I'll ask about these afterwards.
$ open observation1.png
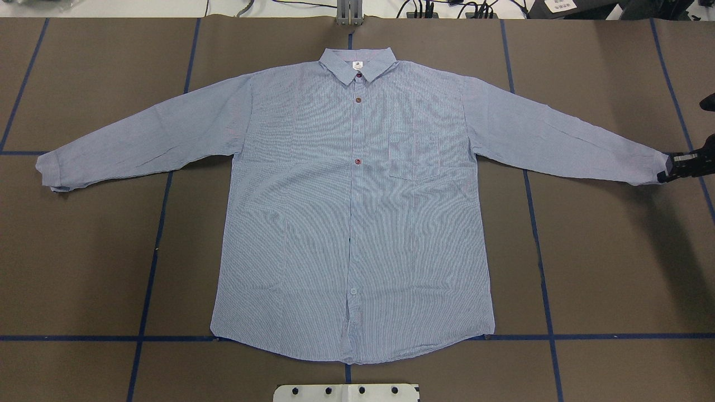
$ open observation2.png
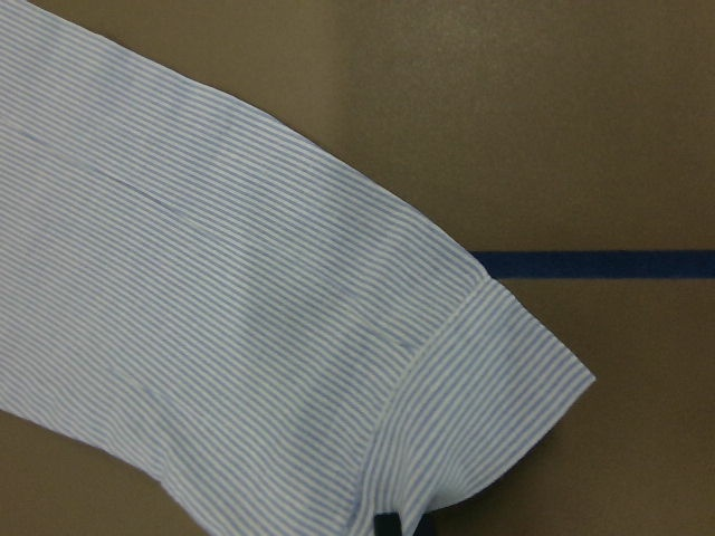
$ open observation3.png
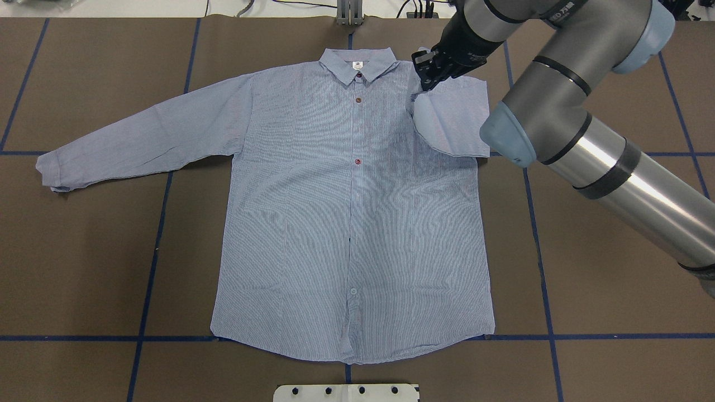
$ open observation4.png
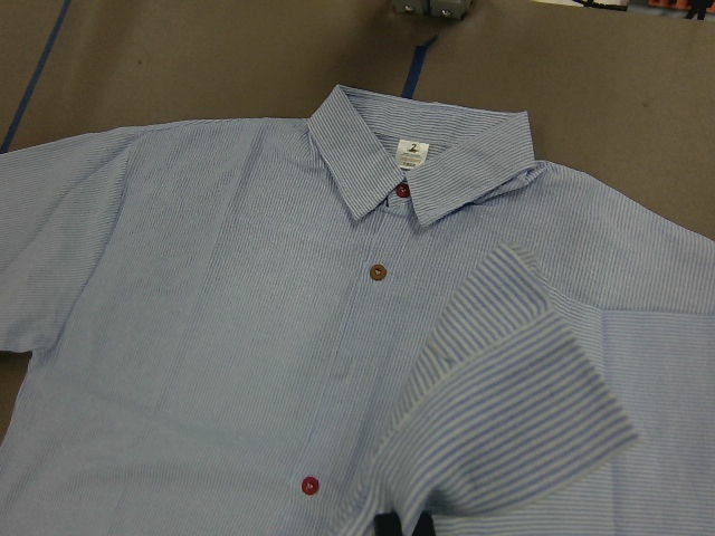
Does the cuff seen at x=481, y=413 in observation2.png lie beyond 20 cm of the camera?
no
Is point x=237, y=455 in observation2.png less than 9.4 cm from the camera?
no
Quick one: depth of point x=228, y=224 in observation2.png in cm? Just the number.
20.6
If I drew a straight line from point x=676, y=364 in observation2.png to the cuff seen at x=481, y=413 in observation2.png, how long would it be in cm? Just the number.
7.4
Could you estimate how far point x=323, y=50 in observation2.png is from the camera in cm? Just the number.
20.3
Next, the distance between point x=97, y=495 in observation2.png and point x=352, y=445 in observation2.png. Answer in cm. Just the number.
11.6
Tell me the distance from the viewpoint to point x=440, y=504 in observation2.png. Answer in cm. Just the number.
16.5
